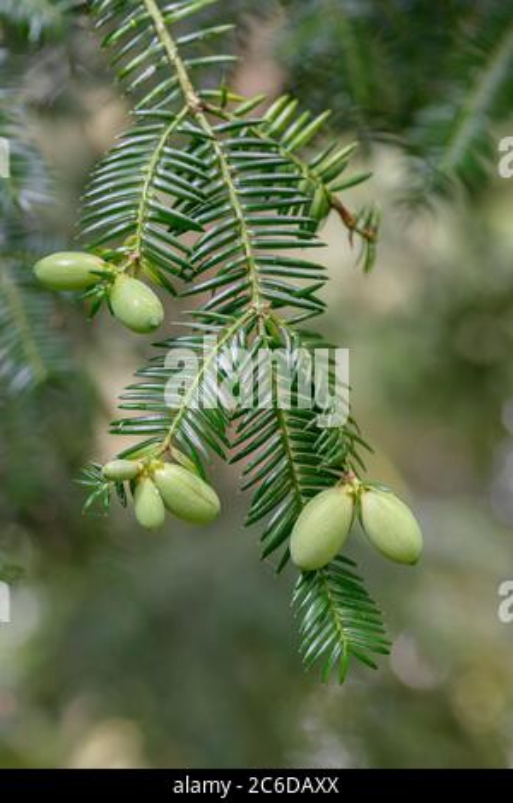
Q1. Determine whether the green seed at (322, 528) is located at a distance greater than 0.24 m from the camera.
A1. Yes

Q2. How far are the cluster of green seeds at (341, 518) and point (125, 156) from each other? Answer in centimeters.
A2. Approx. 13.8 cm

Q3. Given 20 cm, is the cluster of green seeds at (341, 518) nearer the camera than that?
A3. No

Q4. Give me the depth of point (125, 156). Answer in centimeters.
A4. Approx. 44.7 cm

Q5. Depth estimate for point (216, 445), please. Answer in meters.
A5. Approx. 0.405 m

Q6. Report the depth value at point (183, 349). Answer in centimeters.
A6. Approx. 41.6 cm

